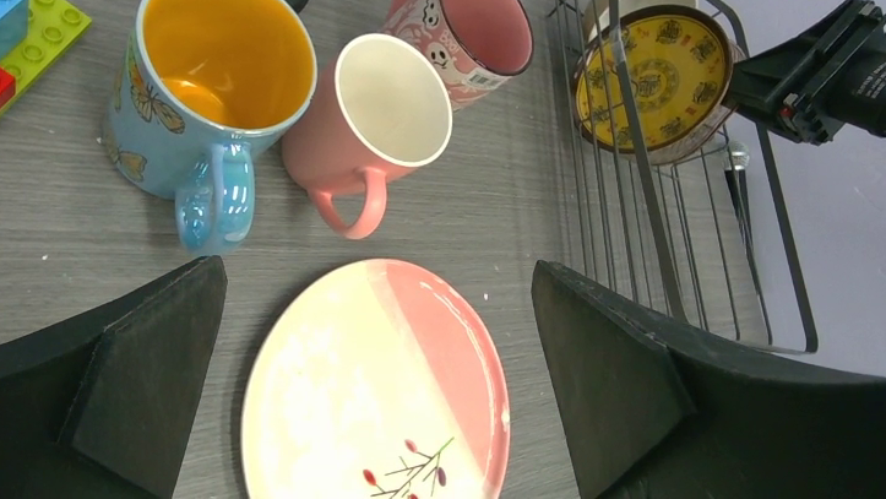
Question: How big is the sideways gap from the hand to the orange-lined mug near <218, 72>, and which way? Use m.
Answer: 0.098 m to the left

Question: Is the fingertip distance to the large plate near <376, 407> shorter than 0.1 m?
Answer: No

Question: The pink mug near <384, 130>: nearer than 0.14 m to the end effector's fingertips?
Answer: No

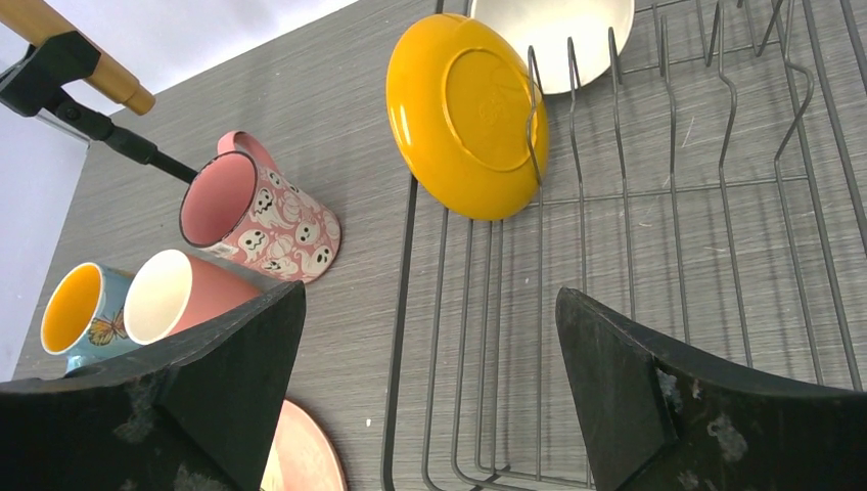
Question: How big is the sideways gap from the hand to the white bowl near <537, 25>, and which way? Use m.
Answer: 0.086 m to the right

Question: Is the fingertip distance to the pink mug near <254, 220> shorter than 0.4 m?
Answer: Yes

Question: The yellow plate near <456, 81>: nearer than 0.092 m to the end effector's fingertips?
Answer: No

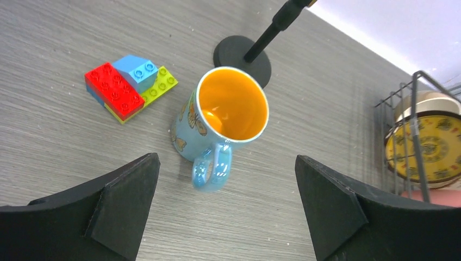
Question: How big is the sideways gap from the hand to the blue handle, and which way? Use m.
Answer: 0.009 m to the left

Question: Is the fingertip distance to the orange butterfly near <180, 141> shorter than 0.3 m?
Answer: Yes

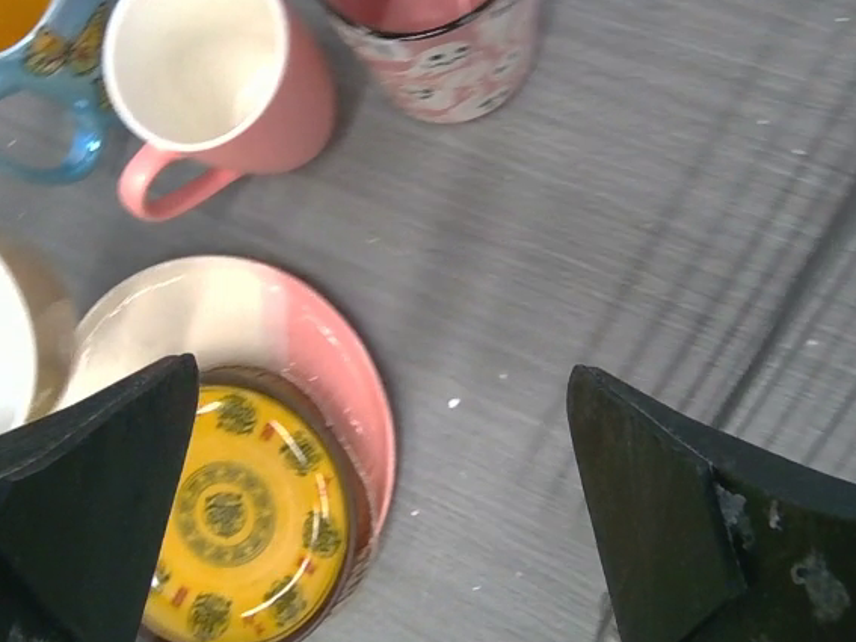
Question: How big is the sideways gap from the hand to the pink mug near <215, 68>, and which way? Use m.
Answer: 0.079 m to the left

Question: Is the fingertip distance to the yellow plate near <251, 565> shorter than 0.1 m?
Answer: No

